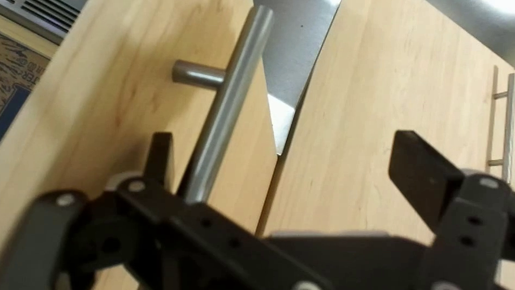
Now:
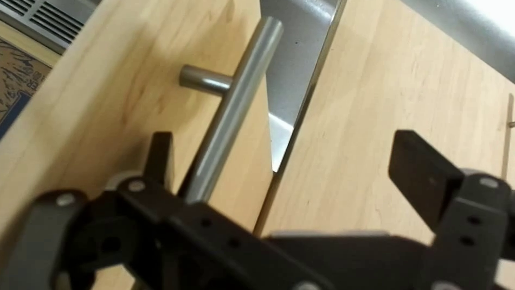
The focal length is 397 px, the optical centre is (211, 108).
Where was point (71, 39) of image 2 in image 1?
[65, 29]
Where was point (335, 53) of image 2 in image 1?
[332, 32]
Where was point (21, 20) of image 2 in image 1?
[11, 8]
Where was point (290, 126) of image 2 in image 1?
[291, 108]
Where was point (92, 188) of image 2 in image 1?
on the gripper
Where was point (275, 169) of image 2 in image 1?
[278, 152]
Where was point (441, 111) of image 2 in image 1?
[432, 86]
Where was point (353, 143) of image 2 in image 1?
[352, 122]
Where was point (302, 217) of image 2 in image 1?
[306, 198]
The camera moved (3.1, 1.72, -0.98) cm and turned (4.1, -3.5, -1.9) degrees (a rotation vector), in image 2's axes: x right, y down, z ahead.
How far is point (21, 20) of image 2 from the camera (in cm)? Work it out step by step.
In image 1: (11, 8)
Lens distortion: small
With the camera's turn undone = (11, 8) rotated by (-4.1, 3.5, 1.9) degrees = (46, 34)
Parallax in x = 46 - 21 = 25 px
Pixels from centre = 46 - 211 = -165 px
Depth = (focal length * move right - pixels from centre * move ahead) / parallax = (397 * 3.1 - (-165) * (-0.98)) / 25 = (1230.7 - 161.7) / 25 = 1069 / 25 = 42.8 cm
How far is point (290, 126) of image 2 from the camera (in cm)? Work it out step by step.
In image 1: (291, 108)
Lens distortion: small
With the camera's turn undone = (291, 108) rotated by (-4.1, 3.5, 1.9) degrees = (316, 140)
Parallax in x = 316 - 290 = 26 px
Pixels from centre = 316 - 211 = 105 px
Depth = (focal length * move right - pixels from centre * move ahead) / parallax = (397 * 3.1 - 105 * (-0.98)) / 26 = (1230.7 - (-102.9)) / 26 = 1333.6 / 26 = 51.3 cm
